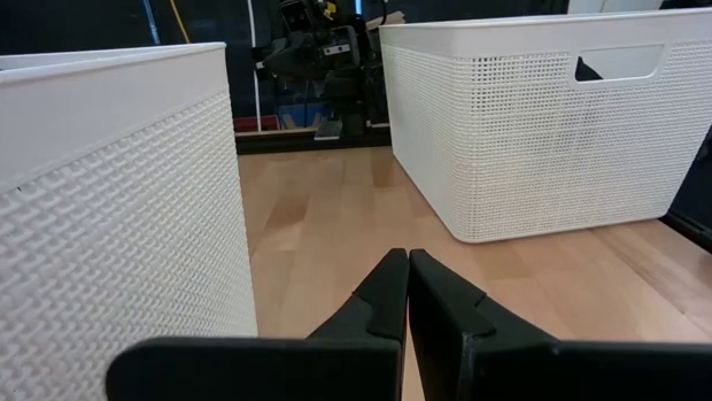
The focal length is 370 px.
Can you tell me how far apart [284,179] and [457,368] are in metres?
0.572

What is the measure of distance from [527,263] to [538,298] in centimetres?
5.4

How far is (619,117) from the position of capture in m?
0.347

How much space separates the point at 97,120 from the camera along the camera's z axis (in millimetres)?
113

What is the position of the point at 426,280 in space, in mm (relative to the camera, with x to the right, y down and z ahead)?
(16, 18, 81)

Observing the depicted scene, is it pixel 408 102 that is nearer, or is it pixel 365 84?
pixel 408 102

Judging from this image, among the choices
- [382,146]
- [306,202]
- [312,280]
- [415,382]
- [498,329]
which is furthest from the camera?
[382,146]

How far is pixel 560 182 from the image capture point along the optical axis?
38.1cm

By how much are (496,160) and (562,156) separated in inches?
2.77

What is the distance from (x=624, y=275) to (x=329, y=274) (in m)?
0.285

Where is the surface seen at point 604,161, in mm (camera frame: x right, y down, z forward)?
(257, -40, 376)

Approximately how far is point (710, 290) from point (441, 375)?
0.393 meters

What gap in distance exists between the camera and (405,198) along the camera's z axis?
1.729ft

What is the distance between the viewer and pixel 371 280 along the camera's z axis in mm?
80

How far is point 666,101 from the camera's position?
34.6cm

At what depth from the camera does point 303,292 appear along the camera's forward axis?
0.355 meters

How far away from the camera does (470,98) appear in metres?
0.318

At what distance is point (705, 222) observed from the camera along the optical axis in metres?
0.414

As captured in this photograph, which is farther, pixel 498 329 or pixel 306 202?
pixel 306 202

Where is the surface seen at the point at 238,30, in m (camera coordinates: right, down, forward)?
(-0.757, -1.094, 2.400)

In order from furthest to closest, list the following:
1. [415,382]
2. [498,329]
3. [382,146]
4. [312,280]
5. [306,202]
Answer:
[382,146], [306,202], [312,280], [415,382], [498,329]

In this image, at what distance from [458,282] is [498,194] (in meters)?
0.324

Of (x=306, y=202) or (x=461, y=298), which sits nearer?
(x=461, y=298)
